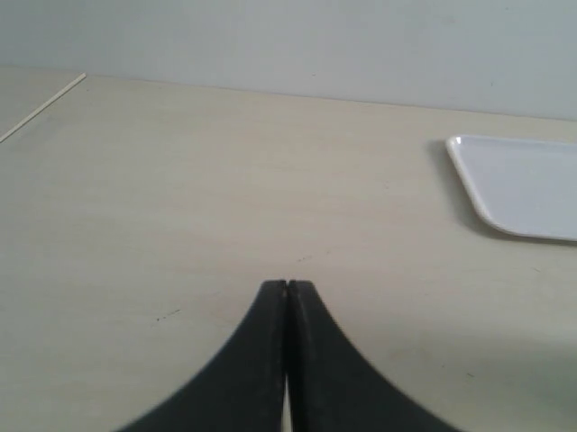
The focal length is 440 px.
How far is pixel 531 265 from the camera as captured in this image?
407 mm

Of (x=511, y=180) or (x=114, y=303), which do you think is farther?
(x=511, y=180)

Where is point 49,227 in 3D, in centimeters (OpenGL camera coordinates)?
(-22.3, -2.9, -42.0)

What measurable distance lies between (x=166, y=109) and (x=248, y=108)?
0.117 m

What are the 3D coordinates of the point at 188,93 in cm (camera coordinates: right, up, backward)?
(-15.1, 15.9, -68.5)

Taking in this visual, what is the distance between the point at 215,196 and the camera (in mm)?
472

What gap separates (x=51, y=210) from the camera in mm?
441

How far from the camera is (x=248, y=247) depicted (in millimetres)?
409

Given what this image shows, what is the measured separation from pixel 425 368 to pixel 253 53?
506 mm

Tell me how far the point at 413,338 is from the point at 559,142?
1.343ft

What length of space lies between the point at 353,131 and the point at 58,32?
47.0cm

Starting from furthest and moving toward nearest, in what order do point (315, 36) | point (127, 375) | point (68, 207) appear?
point (315, 36) > point (68, 207) > point (127, 375)

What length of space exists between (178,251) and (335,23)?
0.407 meters

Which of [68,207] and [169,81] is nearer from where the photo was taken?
[68,207]

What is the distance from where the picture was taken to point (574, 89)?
2.138ft

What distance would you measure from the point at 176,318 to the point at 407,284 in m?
0.193

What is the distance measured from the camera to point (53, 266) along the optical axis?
37.9 cm

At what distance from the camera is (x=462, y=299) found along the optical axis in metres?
0.370

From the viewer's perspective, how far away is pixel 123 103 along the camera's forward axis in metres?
0.642

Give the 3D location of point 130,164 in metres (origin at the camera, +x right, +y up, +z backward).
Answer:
(-0.181, 0.037, -0.514)

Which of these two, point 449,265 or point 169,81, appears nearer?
point 449,265

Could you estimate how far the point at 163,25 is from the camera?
653 millimetres

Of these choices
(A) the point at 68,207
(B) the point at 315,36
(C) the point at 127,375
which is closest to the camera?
(C) the point at 127,375
